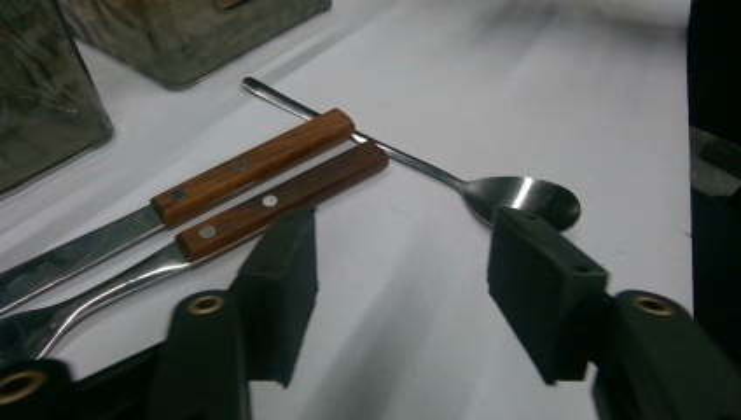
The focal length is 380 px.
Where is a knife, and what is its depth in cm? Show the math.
Pixel: (210, 179)
Opposite edges: (164, 193), (179, 223)
Span in pixels = √((179 − 164)² + (223 − 193)²) = 34 px
Real span ≈ 1.3 cm
Distance from the camera = focal length × real span / span in pixels = 380 × 1.3 / 34 = 14.5 cm
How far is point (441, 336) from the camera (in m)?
0.14
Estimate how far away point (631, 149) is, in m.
0.23
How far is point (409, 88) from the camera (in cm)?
23.6
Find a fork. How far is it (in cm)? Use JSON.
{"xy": [217, 226], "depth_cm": 14.5}
